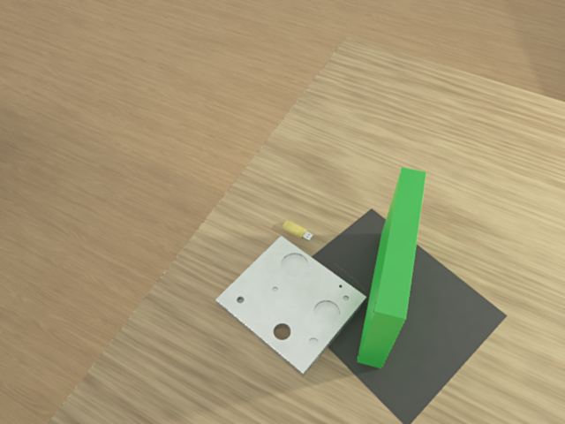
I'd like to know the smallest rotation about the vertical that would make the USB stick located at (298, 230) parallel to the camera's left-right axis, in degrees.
approximately 33°
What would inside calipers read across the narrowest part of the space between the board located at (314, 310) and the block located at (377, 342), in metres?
approximately 0.005 m
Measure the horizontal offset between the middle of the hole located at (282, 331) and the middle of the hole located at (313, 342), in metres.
approximately 0.044 m
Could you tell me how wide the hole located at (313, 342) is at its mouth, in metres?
approximately 0.013 m
